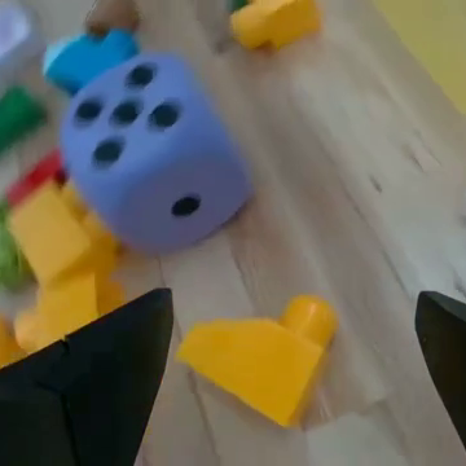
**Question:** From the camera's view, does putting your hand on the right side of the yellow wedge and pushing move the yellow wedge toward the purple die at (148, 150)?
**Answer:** yes

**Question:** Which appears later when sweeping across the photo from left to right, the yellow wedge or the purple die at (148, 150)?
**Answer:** the yellow wedge

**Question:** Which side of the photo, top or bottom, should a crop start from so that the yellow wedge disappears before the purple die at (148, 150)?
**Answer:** bottom

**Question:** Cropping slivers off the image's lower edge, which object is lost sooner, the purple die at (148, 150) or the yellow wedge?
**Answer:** the yellow wedge

